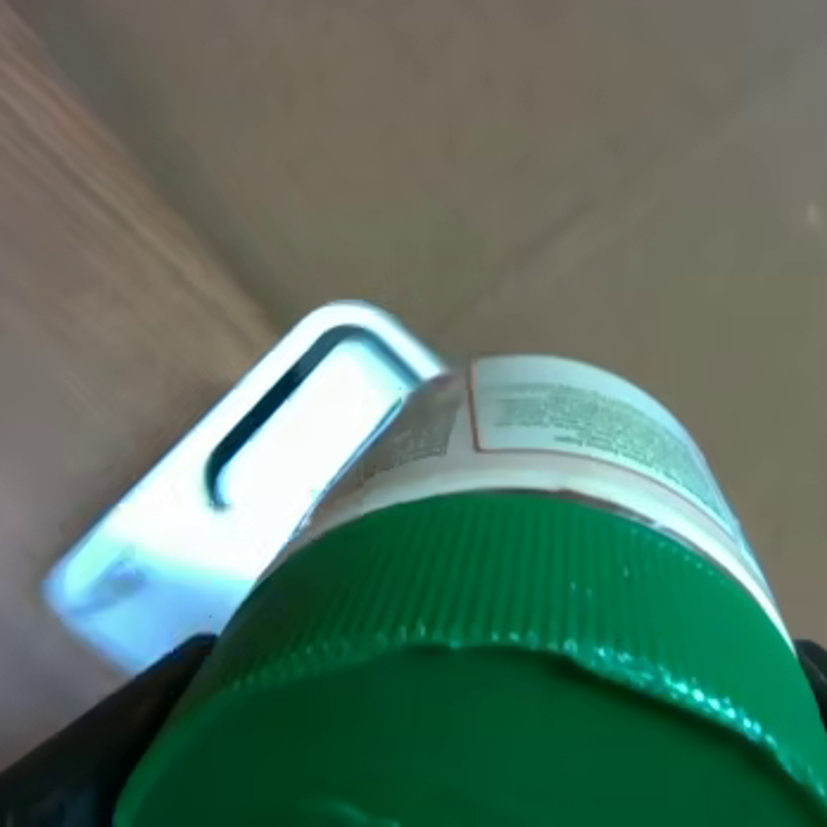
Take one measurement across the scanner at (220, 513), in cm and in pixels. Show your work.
Actual span ≈ 14.3 cm
Opposite edges: (89, 644), (406, 330)
Span in the image = √((406 − 89)² + (644 − 330)²) = 446 px
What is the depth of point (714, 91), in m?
0.247
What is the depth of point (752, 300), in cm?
26.9
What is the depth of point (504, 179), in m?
0.293
